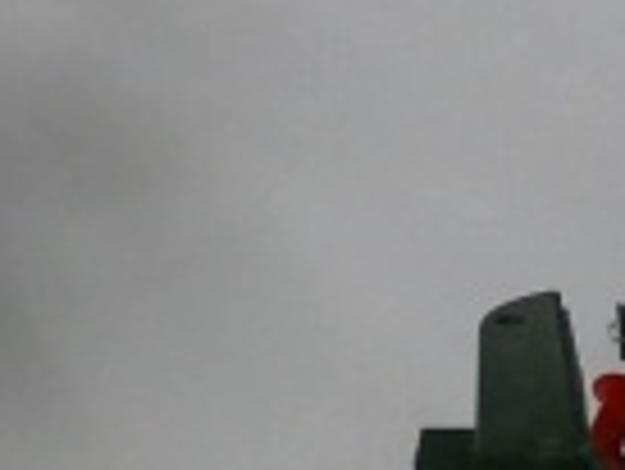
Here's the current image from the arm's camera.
> Need the farther of pixel (577,239) and pixel (52,312) from the camera.
pixel (52,312)
> Estimate how far from the lens pixel (225,34) is.
24.1 centimetres
> how far between pixel (225,34) and pixel (380,70)
4.4 centimetres
